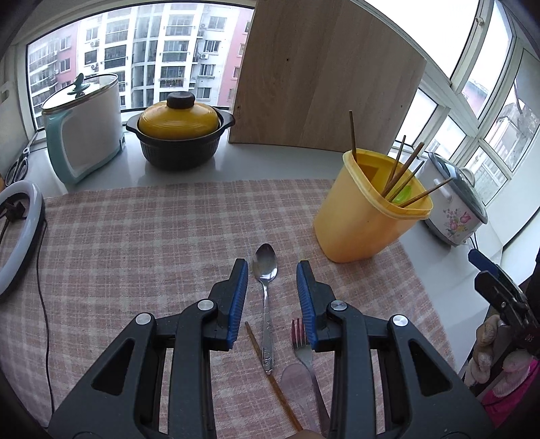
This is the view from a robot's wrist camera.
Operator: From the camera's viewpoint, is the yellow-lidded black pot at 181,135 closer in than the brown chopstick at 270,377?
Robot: No.
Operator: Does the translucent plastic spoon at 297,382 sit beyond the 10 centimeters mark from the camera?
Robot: Yes.
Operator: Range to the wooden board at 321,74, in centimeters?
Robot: Approx. 38.0 centimeters.
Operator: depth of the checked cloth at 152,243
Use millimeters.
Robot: Approx. 242 millimeters.
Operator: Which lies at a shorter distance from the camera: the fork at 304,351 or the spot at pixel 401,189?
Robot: The fork at 304,351.
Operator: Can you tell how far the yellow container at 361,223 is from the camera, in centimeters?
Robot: Approx. 23.0 centimeters.
